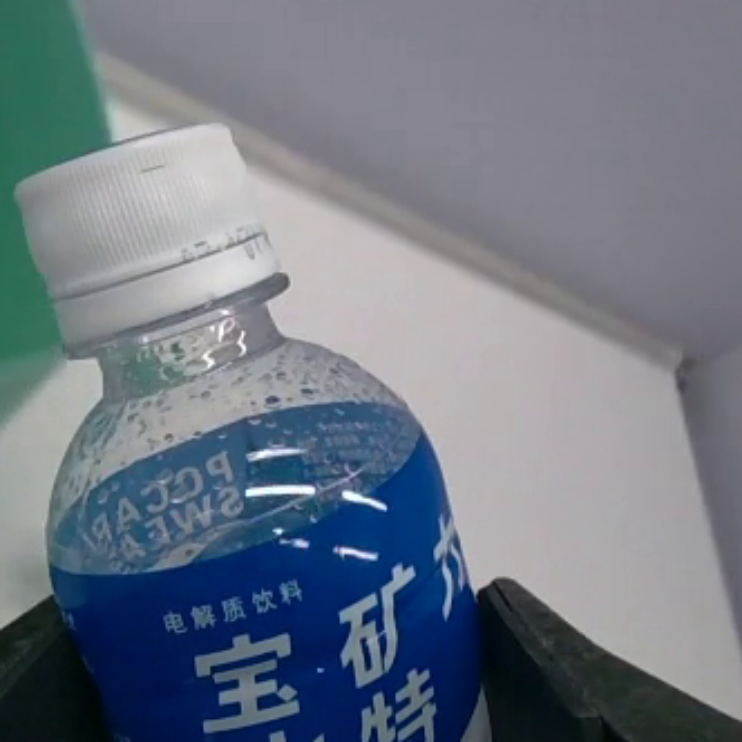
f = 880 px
Query: A guess about which side of the blue-labelled bottle at column 262, row 588 the white cap at column 144, row 229 is on turned out incorrect. Which side was guessed, right or left?
Result: Right
Query: Rotate this picture by 180°. Which side is the blue-labelled bottle at column 262, row 588 on relative to the white cap at column 144, row 229, right or left?
Result: Left
Query: Viewed upside down, would the blue-labelled bottle at column 262, row 588 look higher in the photo than the white cap at column 144, row 229?
Result: Yes
